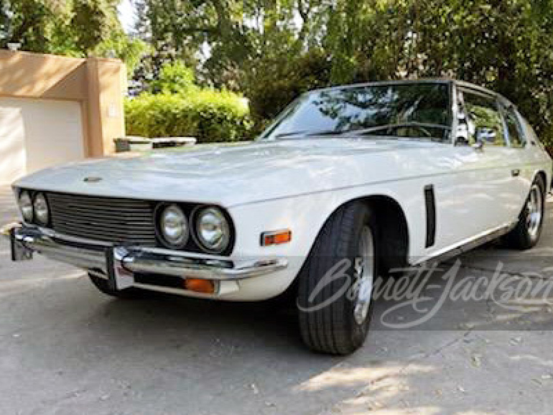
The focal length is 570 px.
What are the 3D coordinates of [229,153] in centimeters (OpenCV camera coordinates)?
(-28, -32, 343)

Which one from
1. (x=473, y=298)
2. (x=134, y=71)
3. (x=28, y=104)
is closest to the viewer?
(x=473, y=298)

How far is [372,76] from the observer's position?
10457 millimetres

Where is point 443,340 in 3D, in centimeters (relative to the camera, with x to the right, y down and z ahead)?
(96, 76, 327)

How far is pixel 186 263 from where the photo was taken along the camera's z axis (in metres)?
2.57

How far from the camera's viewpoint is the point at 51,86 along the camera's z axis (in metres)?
14.2

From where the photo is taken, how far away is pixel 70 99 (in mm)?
14733

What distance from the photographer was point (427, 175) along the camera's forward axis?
3.42 metres

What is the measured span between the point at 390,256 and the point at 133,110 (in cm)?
1559

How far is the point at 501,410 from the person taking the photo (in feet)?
8.05

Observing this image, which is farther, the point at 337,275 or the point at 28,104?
the point at 28,104

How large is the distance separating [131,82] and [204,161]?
3492 cm

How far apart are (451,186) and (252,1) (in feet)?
69.1

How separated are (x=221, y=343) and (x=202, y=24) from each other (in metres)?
29.1

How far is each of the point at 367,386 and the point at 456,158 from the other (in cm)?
174

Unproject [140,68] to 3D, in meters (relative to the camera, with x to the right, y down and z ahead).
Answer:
(-8.60, -8.84, 36.47)

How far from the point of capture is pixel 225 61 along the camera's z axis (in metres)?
31.7

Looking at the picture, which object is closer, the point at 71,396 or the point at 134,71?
the point at 71,396

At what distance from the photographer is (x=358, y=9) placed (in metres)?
8.09

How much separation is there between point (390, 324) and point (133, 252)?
170 cm

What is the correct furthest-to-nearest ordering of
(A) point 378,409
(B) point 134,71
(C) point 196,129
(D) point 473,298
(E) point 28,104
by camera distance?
(B) point 134,71
(C) point 196,129
(E) point 28,104
(D) point 473,298
(A) point 378,409

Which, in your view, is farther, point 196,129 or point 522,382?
point 196,129

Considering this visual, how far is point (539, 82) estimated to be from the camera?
1021cm
